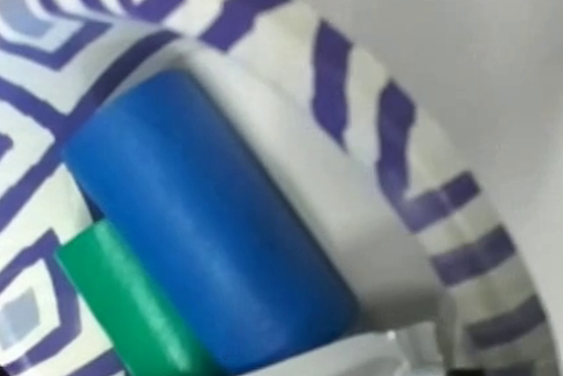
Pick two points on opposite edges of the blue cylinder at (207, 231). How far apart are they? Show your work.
Physical size ≈ 3.2 cm
Edge pixels: (150, 275), (271, 183)
Size in the image = √((271 - 150)² + (275 - 183)²) = 152 px
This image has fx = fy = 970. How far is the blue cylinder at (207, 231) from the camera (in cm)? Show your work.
Depth = focal length · physical size / size in the image = 970 · 3.2 / 152 = 20.4 cm
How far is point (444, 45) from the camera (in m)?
0.27
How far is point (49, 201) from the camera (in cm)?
22.0
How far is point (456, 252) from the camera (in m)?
0.13
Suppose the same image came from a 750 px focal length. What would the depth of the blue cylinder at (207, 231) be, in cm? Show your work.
Depth = focal length · physical size / size in the image = 750 · 3.2 / 152 = 15.8 cm
